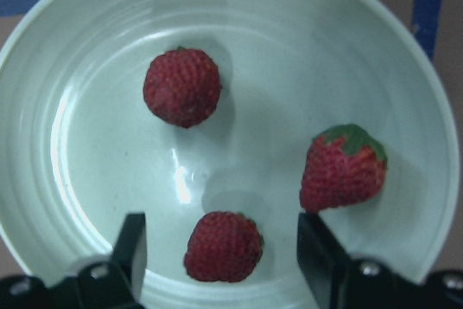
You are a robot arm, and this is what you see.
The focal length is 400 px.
### Suppose a fan blew on the plate @ column 312, row 55 from the side that faces the centre of the picture. Which way would it get pushed, left or right?
right

### Which side edge of the image, right or left, would the strawberry @ column 345, row 172 reach first if pushed sideways along the shortest route out?
right

